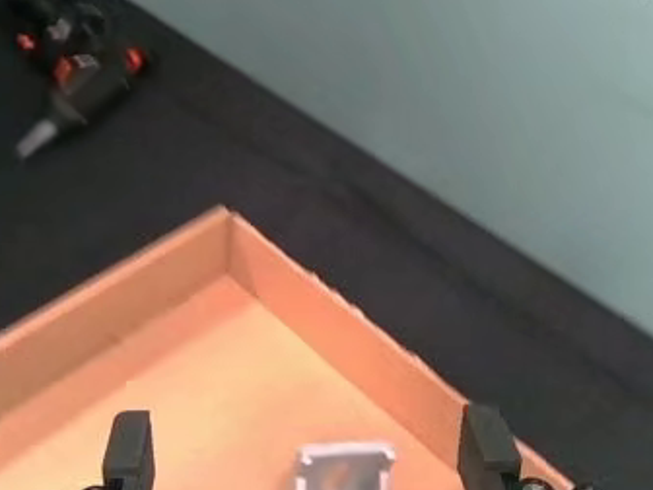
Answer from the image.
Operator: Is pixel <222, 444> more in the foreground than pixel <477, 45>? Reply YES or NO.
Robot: YES.
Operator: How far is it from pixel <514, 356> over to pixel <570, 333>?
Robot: 0.034 m.
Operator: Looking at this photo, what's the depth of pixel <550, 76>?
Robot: 0.660 m.
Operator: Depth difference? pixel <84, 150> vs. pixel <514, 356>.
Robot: 0.058 m.
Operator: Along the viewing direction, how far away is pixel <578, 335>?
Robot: 0.386 m.
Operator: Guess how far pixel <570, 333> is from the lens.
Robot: 0.386 m.
